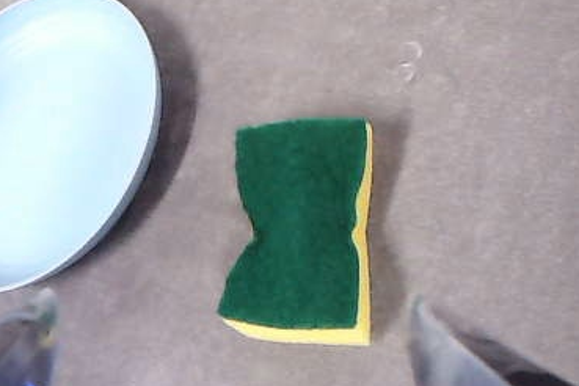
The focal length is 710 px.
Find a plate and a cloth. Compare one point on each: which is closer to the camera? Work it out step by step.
Plate: pixel (29, 138), depth ≈ 45.9 cm
Cloth: pixel (298, 229), depth ≈ 31.7 cm
Comparison: 31.7 < 45.9
Answer: cloth
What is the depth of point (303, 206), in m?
0.322
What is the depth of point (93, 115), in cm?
44.0
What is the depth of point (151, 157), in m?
0.397
